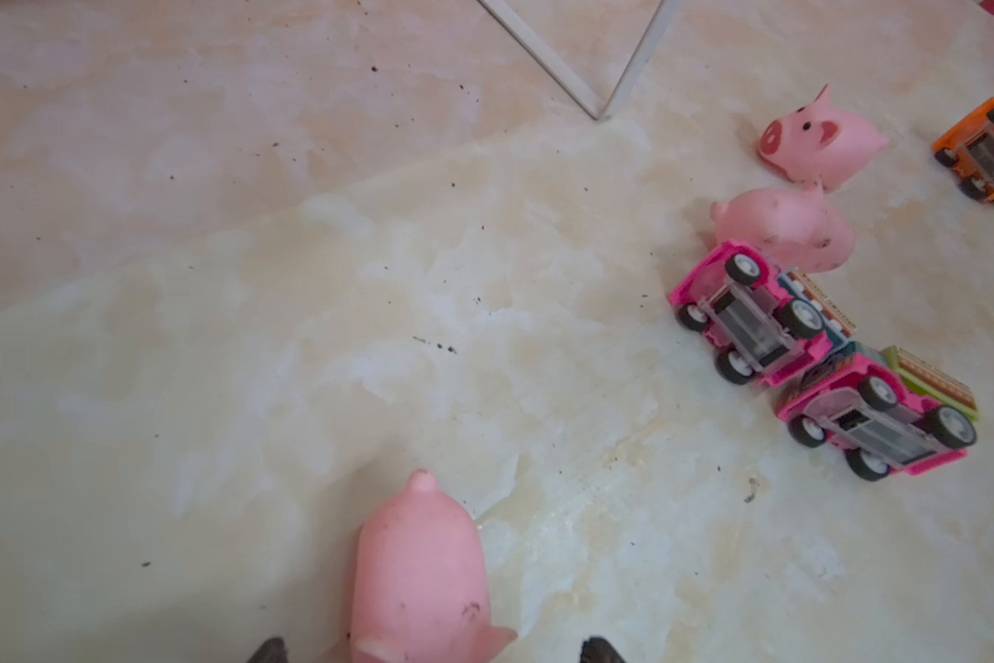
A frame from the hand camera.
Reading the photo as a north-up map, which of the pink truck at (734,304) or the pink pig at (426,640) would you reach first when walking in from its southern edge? The pink pig
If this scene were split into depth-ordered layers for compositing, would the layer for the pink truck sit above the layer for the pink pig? No
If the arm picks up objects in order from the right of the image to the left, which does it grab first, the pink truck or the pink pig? The pink truck
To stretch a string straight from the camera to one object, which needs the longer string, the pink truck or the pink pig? The pink truck
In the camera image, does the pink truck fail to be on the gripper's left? Yes
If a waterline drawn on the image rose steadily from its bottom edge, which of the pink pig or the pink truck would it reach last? The pink truck
